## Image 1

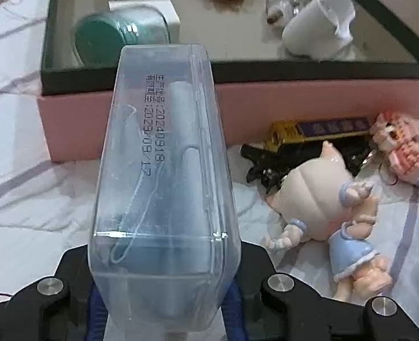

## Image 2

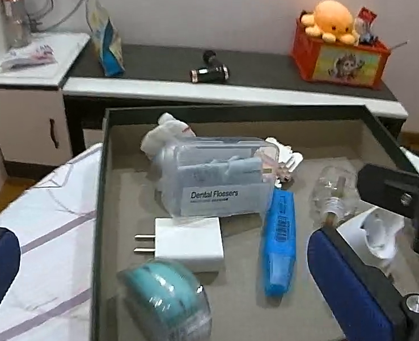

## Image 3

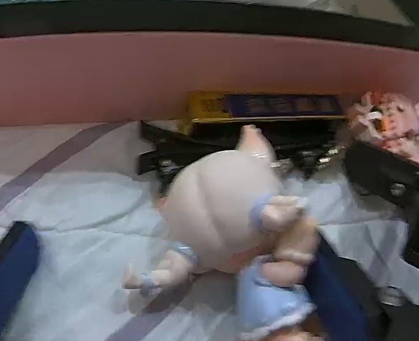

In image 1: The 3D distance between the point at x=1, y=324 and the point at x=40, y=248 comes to 8.0 centimeters.
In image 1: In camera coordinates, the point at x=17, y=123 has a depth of 17.9 centimeters.
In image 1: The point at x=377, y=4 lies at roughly 27.2 centimeters from the camera.
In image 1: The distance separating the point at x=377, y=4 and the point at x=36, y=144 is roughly 30.4 centimeters.
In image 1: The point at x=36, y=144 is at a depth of 17.5 centimeters.
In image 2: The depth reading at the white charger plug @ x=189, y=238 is 25.4 centimeters.
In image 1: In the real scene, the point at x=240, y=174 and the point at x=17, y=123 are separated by 13.1 centimeters, point to point.
